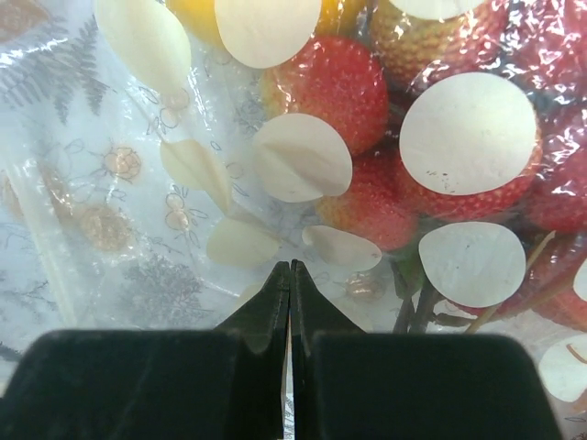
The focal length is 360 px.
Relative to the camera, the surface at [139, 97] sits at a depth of 169 millimeters.
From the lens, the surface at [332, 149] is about 94 millimeters away.
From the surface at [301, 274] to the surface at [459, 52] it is 80 millimeters.
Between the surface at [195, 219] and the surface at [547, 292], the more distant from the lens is the surface at [195, 219].
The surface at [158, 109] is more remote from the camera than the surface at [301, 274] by 43 millimeters.
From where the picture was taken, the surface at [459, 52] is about 81 millimeters away.
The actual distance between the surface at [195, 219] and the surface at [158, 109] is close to 56 millimeters.
